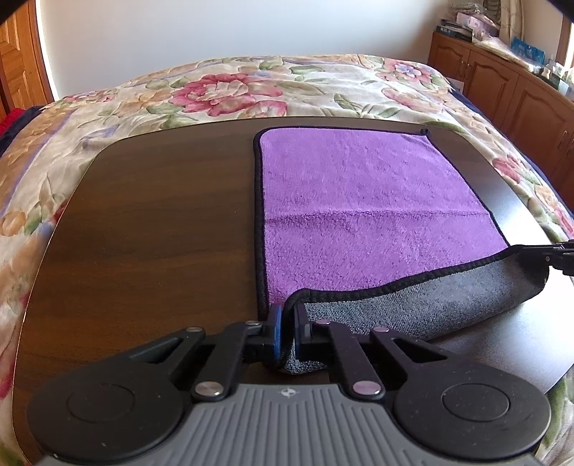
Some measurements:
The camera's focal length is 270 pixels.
What's the distance to point column 149, row 77 from the camera position? I need it in metres.

0.624

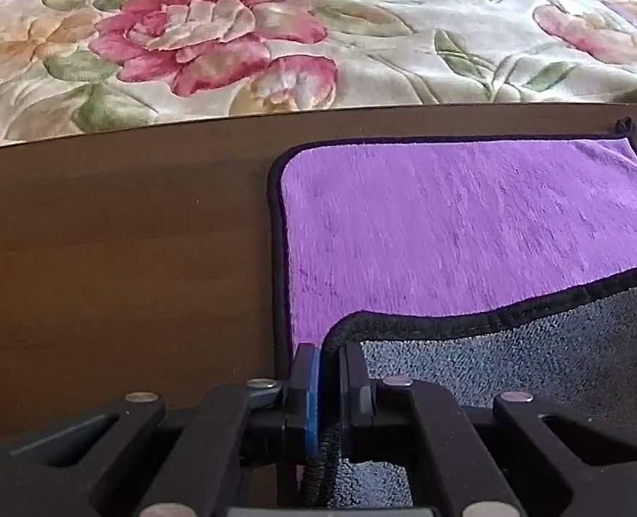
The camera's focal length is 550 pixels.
What's the distance to point column 100, row 219 from the camera position? I need it in metres.

0.325

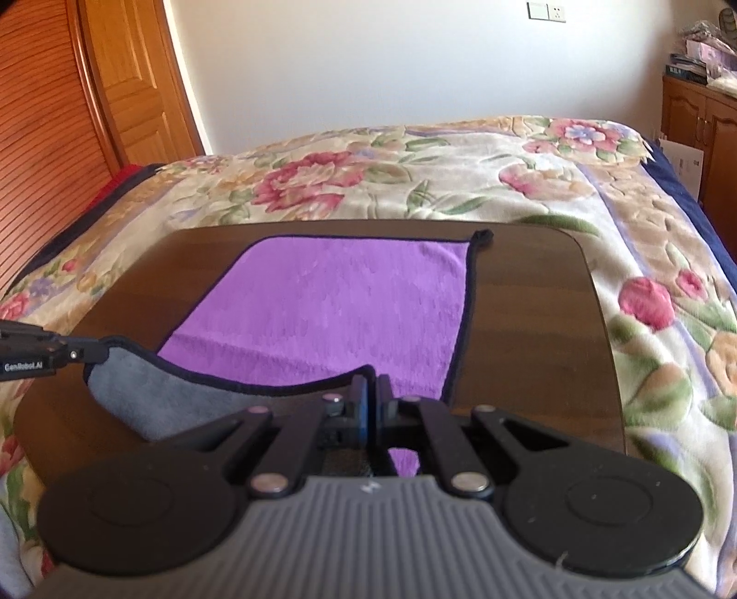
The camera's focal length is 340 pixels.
What's the distance to point column 649, row 191 from the camera position? I need it in metres.

0.412

